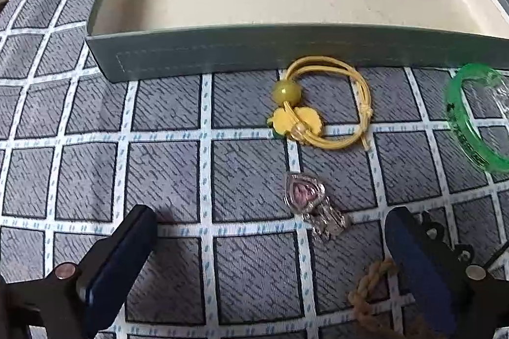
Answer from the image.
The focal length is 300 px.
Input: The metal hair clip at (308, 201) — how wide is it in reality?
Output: 1.5cm
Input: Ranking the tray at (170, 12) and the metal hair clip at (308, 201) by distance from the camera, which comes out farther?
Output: the tray
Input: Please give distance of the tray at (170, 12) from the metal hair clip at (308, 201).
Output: 13.2cm
